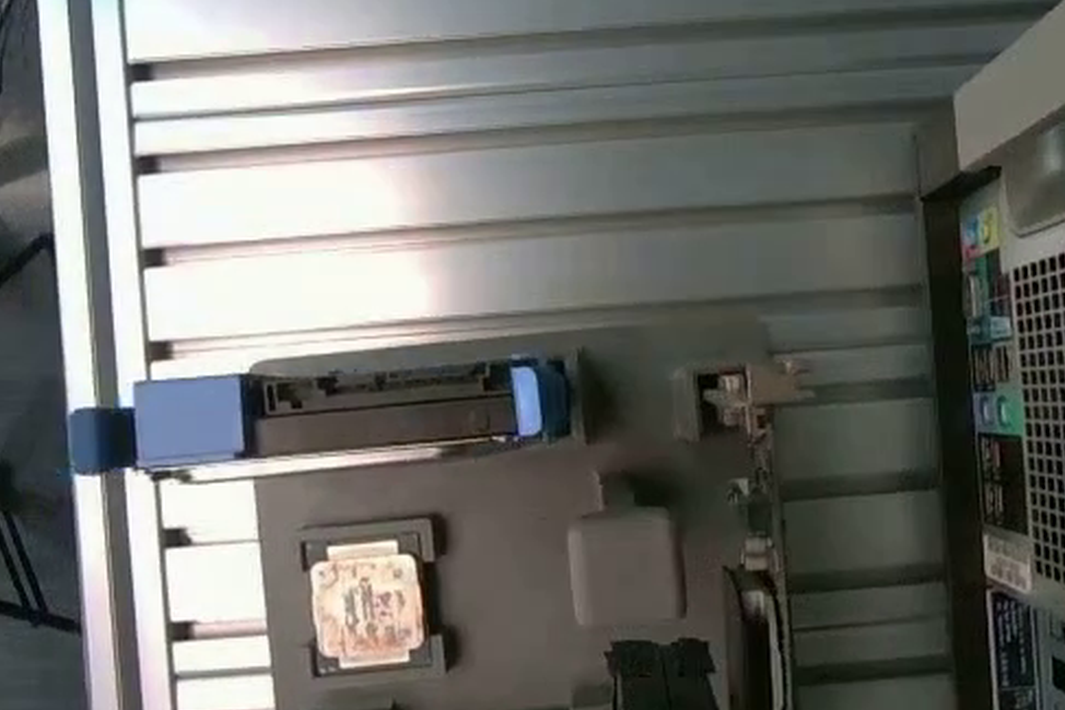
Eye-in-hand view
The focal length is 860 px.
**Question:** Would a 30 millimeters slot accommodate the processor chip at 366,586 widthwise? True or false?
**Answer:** False

